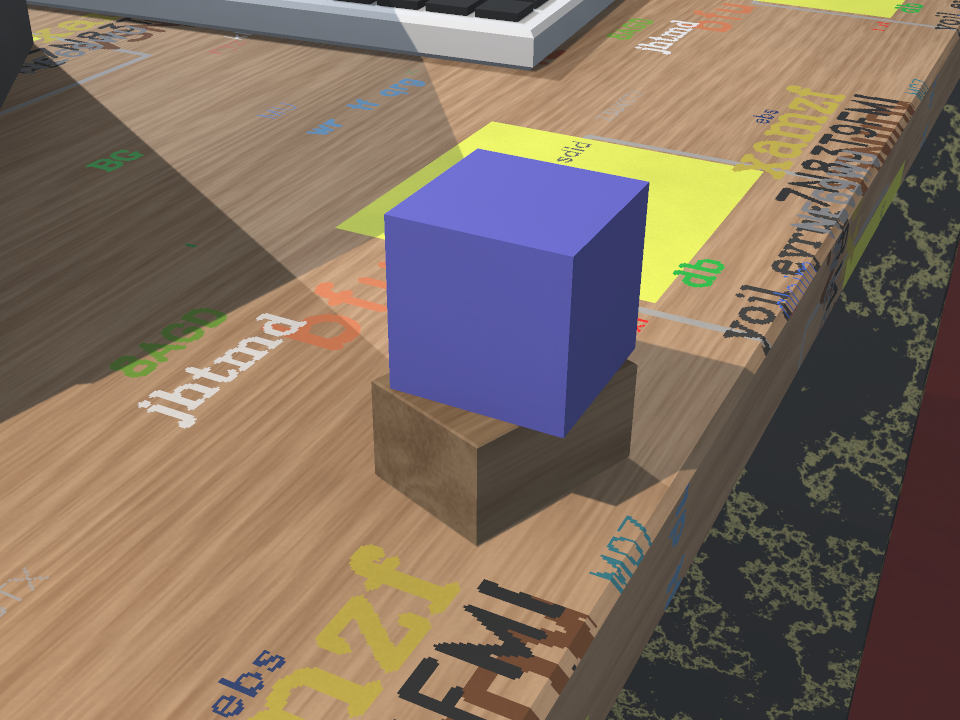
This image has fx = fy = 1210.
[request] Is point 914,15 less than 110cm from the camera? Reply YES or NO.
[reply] YES
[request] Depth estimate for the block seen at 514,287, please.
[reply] about 18.3cm
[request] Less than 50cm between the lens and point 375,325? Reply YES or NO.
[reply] YES
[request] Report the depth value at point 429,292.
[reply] about 19.1cm
